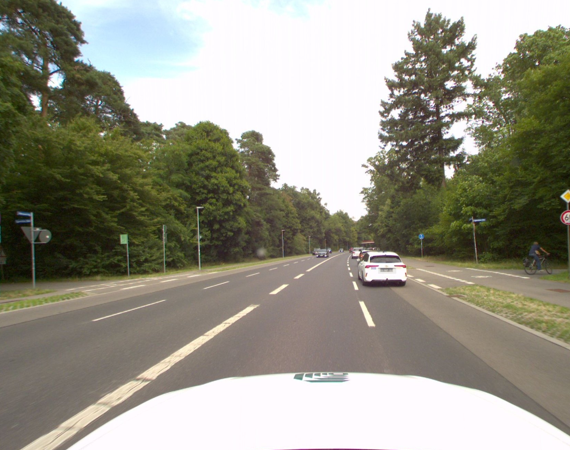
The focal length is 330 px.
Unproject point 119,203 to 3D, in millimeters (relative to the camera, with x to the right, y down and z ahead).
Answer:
(-12767, -1596, 27636)

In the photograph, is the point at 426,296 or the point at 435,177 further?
the point at 435,177

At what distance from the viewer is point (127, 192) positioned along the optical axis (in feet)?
87.6

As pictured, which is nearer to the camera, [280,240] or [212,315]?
[212,315]

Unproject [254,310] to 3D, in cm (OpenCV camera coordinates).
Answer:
(-71, 213, 829)

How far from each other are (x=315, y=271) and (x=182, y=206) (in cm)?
1656

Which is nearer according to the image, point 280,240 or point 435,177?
point 435,177

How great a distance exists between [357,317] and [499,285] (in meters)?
8.25

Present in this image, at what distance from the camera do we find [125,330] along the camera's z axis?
21.8 ft

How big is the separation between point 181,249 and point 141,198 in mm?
6208

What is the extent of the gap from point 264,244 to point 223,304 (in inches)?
1788

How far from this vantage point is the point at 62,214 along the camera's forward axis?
24.9 metres

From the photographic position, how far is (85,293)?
13657mm

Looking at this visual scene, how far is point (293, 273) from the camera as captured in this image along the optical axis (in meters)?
21.0

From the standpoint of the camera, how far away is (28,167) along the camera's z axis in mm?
22780

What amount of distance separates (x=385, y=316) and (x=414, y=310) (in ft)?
3.22

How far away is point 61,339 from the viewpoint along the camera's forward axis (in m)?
6.01

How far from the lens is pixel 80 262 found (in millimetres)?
24078

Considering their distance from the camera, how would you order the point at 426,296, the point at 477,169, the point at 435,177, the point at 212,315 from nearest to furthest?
the point at 212,315 < the point at 426,296 < the point at 477,169 < the point at 435,177

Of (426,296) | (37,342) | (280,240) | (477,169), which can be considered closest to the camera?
(37,342)

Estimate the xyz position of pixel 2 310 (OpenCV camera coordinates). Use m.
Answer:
(-7.45, 2.28, 9.51)

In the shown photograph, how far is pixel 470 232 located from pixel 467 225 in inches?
134

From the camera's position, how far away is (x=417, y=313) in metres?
7.46
